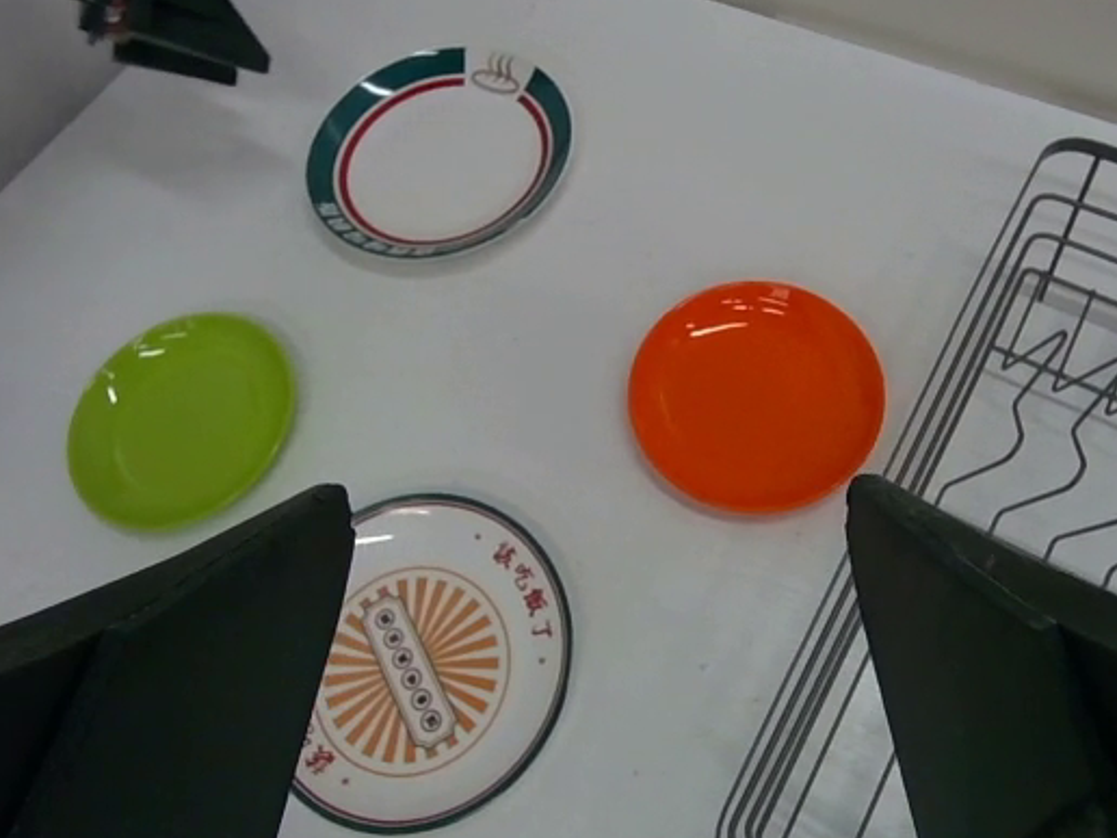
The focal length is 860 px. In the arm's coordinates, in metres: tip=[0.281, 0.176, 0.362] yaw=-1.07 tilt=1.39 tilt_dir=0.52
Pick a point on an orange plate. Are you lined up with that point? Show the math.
Orange plate: at (756, 386)
Where the gripper would land if lowered vertically: (686, 742)
Error right in the picture ≈ 0.051 m
Error up in the picture ≈ 0.199 m
Picture right, in the arm's axes = (cos(yaw), sin(yaw)) = (cos(-1.07), sin(-1.07)) = (0.480, -0.877)
Picture up, in the arm's axes = (-sin(yaw), cos(yaw)) = (0.877, 0.480)
Move = error right × picture right + error up × picture up = 0.051 × (0.480, -0.877) + 0.199 × (0.877, 0.480) = (0.199, 0.051) m
New position = tip + move = (0.281, 0.176) + (0.199, 0.051) = (0.480, 0.227) m
Length of the move = √(0.199² + 0.051²) = 0.205 m
Lined up (within 0.02 m)? 0.205 ≥ 0.02, so no
